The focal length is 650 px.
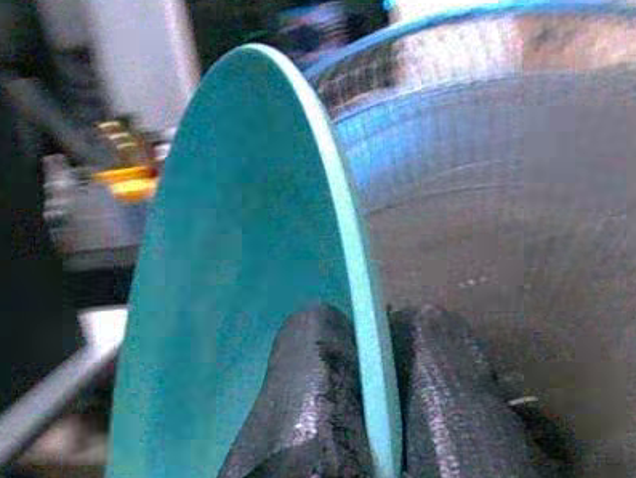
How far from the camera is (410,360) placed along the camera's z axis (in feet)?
0.25

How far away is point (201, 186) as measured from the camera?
7.36 inches

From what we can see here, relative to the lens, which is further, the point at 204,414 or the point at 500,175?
the point at 500,175

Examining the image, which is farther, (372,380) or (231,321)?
(231,321)

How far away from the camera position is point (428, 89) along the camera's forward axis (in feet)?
1.15

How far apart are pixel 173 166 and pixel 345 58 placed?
178 millimetres

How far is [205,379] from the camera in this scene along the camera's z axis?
209 millimetres

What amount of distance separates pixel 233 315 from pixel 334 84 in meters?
0.18

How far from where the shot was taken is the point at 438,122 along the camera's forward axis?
1.171ft

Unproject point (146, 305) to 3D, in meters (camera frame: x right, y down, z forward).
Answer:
(-0.058, 0.023, 0.218)

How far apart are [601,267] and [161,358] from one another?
240mm

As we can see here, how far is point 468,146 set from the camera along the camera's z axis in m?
0.36

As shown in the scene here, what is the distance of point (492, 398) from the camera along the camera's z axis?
0.07m

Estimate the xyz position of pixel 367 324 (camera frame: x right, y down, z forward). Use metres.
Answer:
(0.006, 0.010, 0.077)

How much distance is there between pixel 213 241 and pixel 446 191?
0.20 meters

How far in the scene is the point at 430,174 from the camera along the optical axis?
14.38 inches

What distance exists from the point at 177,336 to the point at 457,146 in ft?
0.69

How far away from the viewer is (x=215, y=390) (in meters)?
0.21

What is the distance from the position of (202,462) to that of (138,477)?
24 mm

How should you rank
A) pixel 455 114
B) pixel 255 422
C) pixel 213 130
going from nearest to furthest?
1. pixel 255 422
2. pixel 213 130
3. pixel 455 114

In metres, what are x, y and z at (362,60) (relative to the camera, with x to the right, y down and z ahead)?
(0.023, -0.092, 0.342)

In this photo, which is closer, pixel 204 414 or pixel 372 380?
pixel 372 380

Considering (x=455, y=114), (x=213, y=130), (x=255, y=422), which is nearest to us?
(x=255, y=422)
